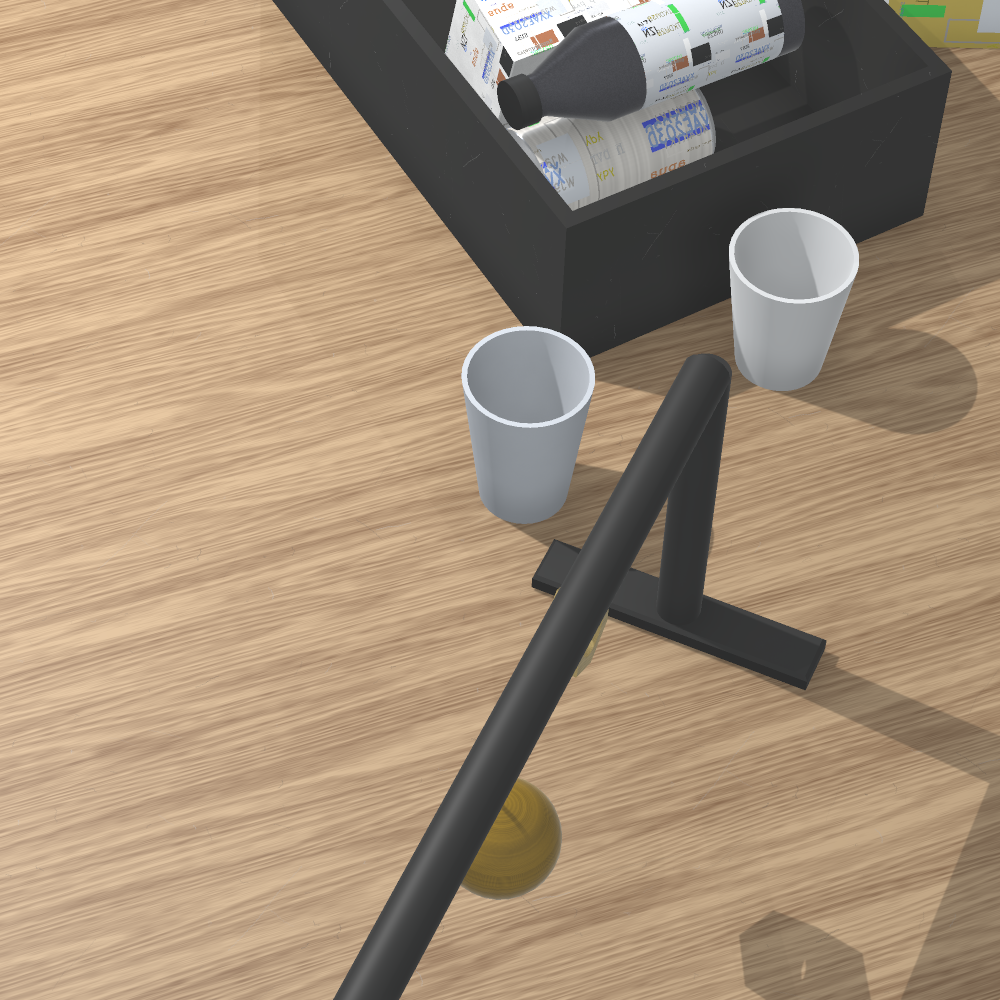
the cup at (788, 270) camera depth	1.6 m
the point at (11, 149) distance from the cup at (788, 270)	0.5 m
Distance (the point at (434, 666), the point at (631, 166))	0.4 m
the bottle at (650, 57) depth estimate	1.6 m
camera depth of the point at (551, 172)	1.7 m
